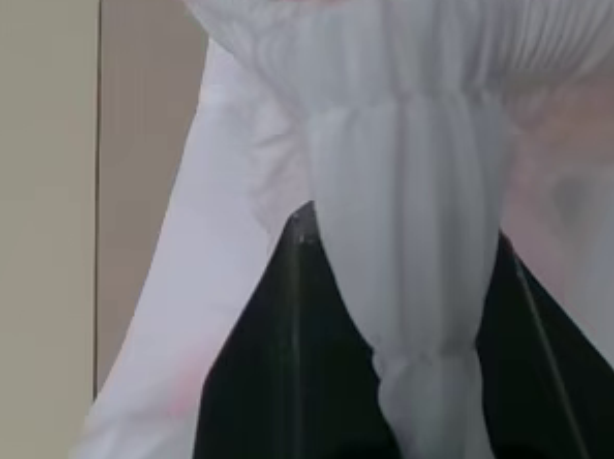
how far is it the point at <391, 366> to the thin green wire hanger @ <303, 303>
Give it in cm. no thin green wire hanger in view
Locate the gathered waistband and estimate the distance from the camera (cm). <464, 3>, 6.0 cm
